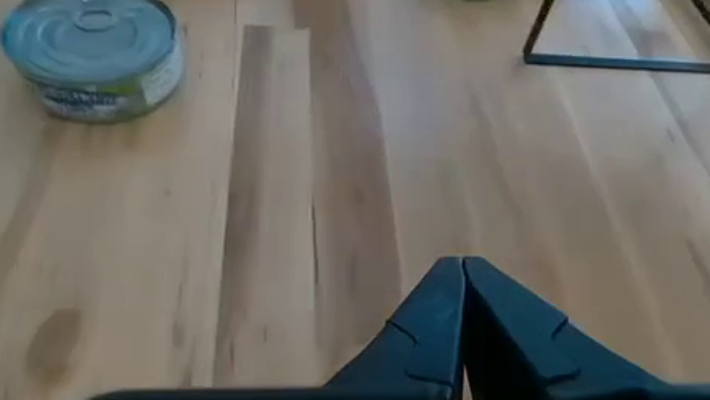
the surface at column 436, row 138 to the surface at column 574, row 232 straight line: 0.10 metres.
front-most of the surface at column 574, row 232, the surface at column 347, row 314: The surface at column 347, row 314.
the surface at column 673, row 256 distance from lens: 0.29 metres.
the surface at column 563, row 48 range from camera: 0.39 metres.
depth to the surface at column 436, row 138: 0.32 metres.
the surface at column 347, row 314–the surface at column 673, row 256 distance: 0.20 metres.
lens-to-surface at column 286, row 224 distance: 0.28 metres.
